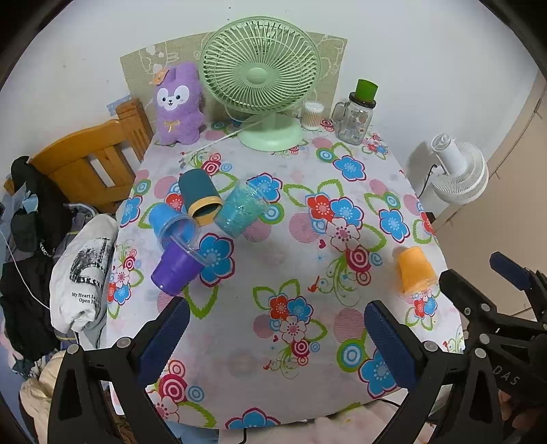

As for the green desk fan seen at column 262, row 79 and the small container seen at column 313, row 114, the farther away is the small container.
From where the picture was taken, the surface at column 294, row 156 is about 481mm away.
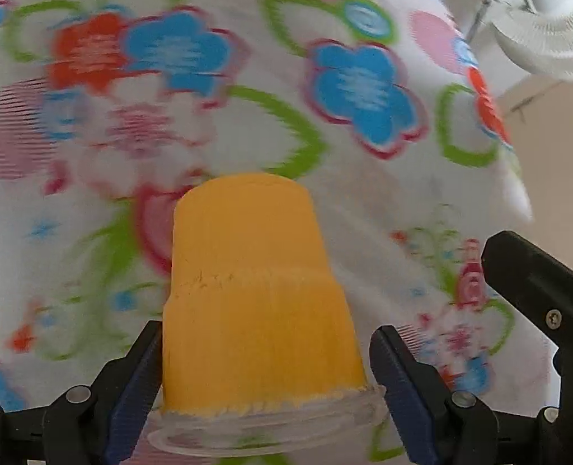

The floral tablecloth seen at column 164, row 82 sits 165mm from the camera.
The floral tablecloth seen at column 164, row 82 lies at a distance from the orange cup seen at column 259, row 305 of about 138mm.
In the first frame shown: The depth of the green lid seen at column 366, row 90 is 382mm.
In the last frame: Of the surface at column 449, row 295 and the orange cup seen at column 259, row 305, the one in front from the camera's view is the orange cup seen at column 259, row 305.
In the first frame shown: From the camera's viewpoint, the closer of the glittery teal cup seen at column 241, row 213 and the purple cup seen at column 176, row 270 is the purple cup.
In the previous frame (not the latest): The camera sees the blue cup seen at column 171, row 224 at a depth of 296mm.
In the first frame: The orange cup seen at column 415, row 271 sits 304mm from the camera.
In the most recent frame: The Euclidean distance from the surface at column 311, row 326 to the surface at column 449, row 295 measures 128mm.
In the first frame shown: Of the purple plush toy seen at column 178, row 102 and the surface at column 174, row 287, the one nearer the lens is the surface at column 174, row 287.
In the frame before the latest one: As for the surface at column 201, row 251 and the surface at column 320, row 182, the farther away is the surface at column 320, row 182.
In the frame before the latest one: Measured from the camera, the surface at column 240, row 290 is 329mm away.
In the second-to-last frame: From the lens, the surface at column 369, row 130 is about 579mm away.
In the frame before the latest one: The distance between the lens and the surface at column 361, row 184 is 452mm.
